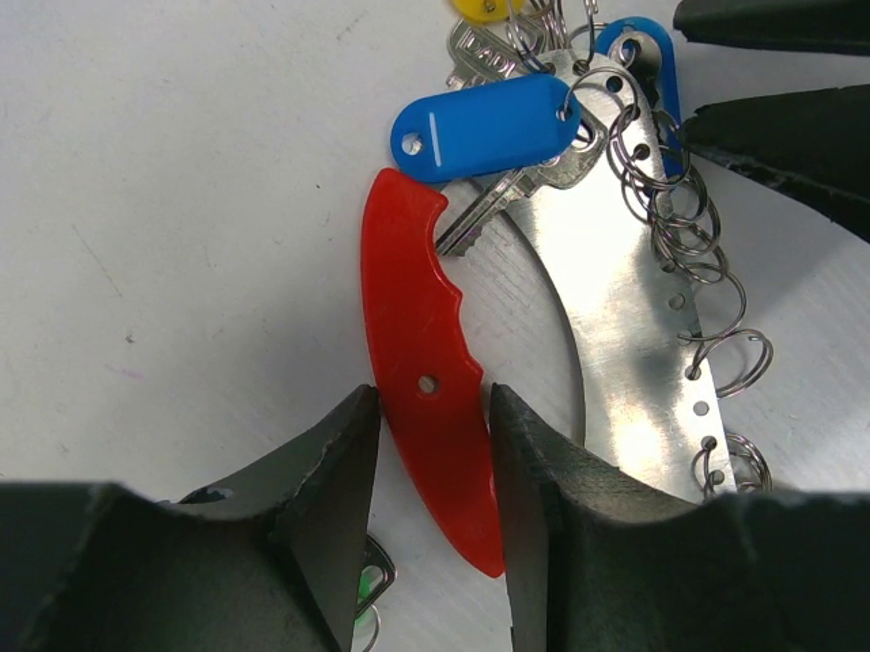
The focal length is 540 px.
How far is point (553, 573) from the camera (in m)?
0.07
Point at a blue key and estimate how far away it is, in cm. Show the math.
Position in the image: (503, 125)
Endpoints: (391, 149), (579, 110)
Span in pixels = sqrt((579 - 391)^2 + (149 - 110)^2) = 192 px
Real span: about 4.9 cm
Depth = focal length * real span / span in pixels = 540 * 4.9 / 192 = 13.8 cm
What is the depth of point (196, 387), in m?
0.15
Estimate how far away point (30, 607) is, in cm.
3.0
